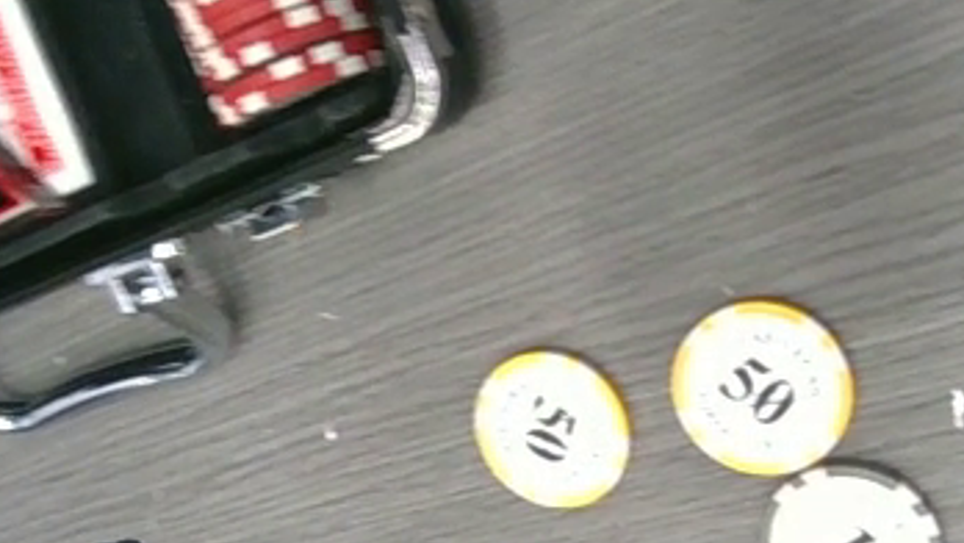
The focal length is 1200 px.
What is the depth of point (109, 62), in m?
0.29
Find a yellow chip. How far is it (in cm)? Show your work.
Pixel: (552, 419)
Opposite edges: (475, 430), (627, 430)
Size in pixels = 627 − 475 = 152 px
Physical size ≈ 3.9 cm
Depth = focal length × physical size / size in pixels = 1200 × 3.9 / 152 = 30.8 cm
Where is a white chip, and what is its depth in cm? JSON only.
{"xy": [854, 527], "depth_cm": 26.6}
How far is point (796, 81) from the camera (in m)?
0.24
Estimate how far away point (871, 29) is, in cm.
23.2
